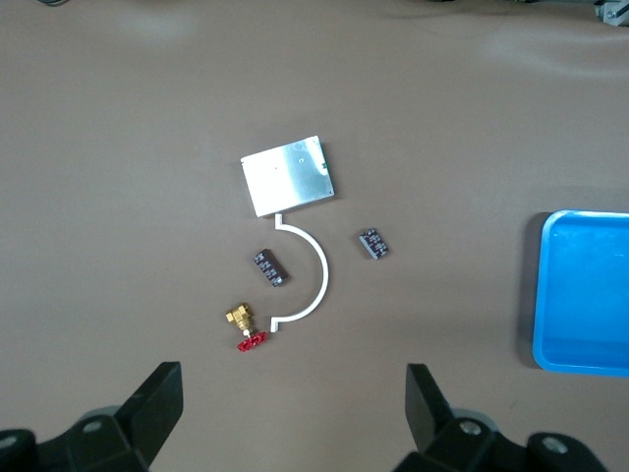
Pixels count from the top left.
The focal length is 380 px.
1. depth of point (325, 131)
64.4cm.
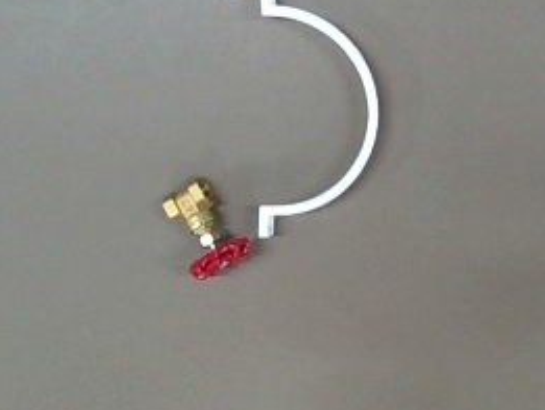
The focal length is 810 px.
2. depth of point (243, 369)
69.3cm.
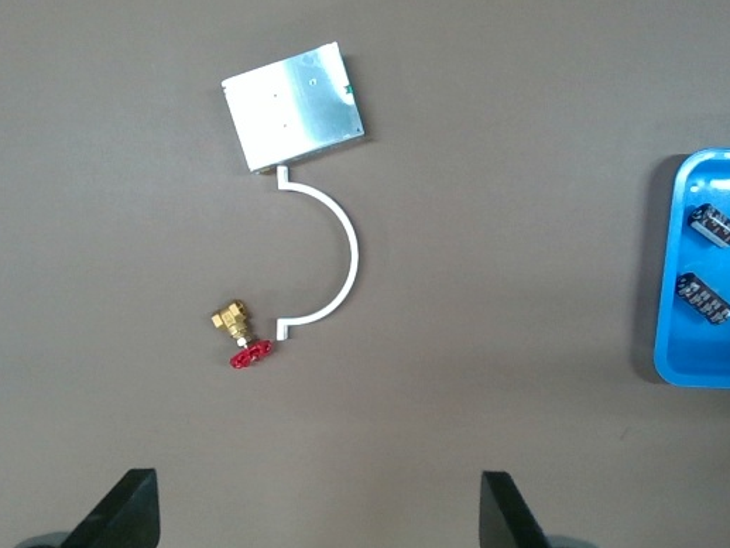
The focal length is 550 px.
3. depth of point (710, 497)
66.9cm.
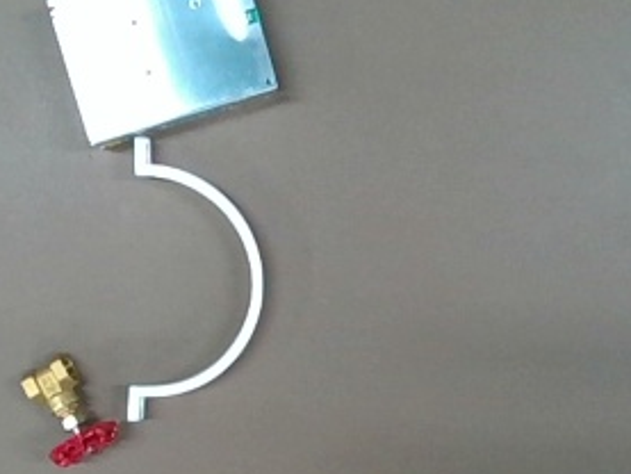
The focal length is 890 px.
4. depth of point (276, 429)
63.5cm.
